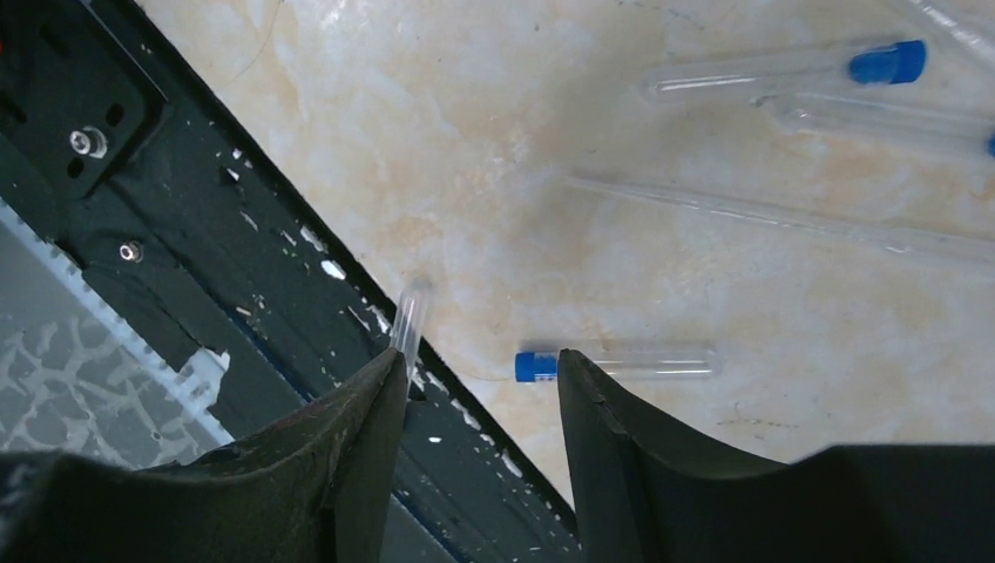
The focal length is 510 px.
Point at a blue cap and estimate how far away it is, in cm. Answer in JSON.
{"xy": [889, 65], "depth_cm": 15.4}
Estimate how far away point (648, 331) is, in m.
0.21
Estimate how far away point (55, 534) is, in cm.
3.3
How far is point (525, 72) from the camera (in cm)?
18.6
